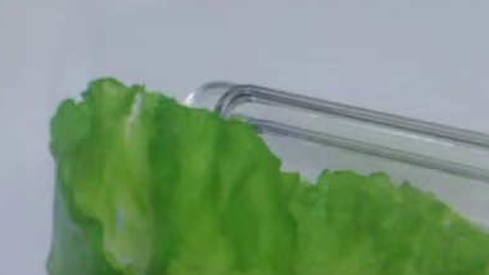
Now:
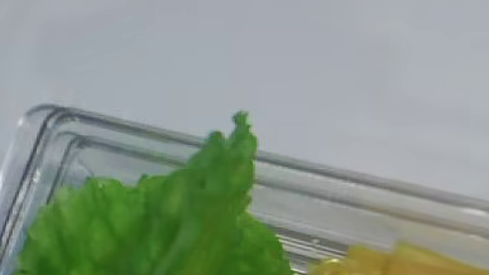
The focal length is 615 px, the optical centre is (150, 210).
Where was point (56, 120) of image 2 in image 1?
[231, 100]
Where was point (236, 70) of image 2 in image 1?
[426, 38]
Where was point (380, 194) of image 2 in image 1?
out of view
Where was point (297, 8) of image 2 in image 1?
out of view
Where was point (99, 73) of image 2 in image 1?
[253, 46]
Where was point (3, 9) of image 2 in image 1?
out of view
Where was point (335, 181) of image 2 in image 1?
out of view
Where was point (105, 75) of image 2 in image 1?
[260, 47]
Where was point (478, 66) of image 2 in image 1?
out of view
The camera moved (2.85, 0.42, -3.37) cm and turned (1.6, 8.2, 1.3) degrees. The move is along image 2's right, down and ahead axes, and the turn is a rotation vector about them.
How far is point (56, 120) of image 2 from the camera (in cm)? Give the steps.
Match in image 1: (231, 100)
Lens distortion: small
Without the rotation = (231, 100) rotated by (-1.6, -8.2, -1.3) degrees = (140, 118)
Shift in x = 140 - 56 = 84 px
Pixels from centre = 140 - 150 = -10 px
Depth = (focal length * move right - pixels from centre * move ahead) / shift = (615 * 2.85 - (-10) * (-3.37)) / 84 = (1752.75 - 33.7) / 84 = 1719.05 / 84 = 20.5 cm
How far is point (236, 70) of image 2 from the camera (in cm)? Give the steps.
Match in image 1: (426, 38)
Lens distortion: small
Without the rotation = (426, 38) rotated by (-1.6, -8.2, -1.3) degrees = (321, 60)
Shift in x = 321 - 236 = 85 px
Pixels from centre = 321 - 150 = 171 px
Depth = (focal length * move right - pixels from centre * move ahead) / shift = (615 * 2.85 - 171 * (-3.37)) / 85 = (1752.75 - (-576.27)) / 85 = 2329.02 / 85 = 27.4 cm
